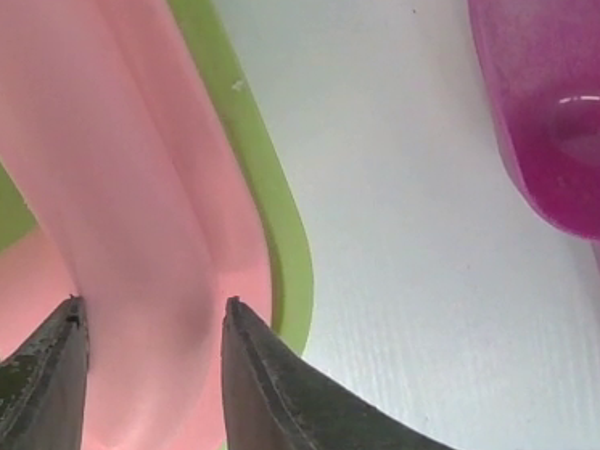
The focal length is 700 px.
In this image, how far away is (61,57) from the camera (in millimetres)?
127

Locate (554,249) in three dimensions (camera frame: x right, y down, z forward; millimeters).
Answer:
(97, 10, 294)

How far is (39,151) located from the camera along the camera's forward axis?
0.131 metres

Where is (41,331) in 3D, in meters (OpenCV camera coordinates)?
(-0.045, 0.019, 0.115)

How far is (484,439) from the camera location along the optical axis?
12.44 inches

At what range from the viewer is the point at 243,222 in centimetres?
16.7

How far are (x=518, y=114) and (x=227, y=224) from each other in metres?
0.136

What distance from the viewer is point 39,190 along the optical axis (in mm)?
133

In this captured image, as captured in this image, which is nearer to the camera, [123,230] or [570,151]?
[123,230]

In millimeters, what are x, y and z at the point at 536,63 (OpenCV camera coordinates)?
(78, -55, 254)

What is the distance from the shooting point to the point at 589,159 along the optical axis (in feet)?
0.851

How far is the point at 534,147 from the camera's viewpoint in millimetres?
260

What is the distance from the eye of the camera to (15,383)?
3.57 inches

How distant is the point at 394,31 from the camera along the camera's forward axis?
0.842 ft

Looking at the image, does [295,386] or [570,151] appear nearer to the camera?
[295,386]

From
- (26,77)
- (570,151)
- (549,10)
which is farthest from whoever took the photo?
(570,151)

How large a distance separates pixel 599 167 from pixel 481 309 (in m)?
0.071

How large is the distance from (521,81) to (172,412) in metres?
0.170

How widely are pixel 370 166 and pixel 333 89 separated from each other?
0.107ft

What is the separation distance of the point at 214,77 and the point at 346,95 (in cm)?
4.9

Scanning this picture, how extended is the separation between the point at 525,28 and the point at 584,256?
0.102 m

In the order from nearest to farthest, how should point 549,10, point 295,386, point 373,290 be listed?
point 295,386, point 549,10, point 373,290

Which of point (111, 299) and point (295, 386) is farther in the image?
point (111, 299)
